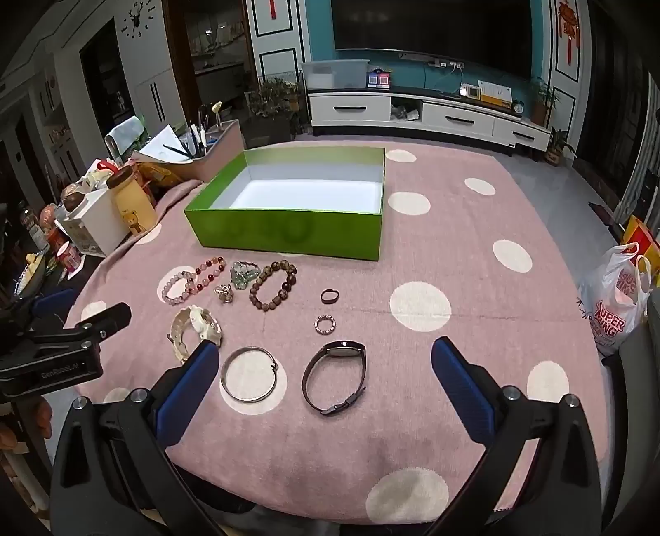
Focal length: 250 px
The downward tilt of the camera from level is 48 degrees.
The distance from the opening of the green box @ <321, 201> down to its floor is 7.2 centimetres.
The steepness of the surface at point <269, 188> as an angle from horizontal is 1 degree.
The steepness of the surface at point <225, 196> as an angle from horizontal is 87 degrees.
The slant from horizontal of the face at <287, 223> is 89 degrees.
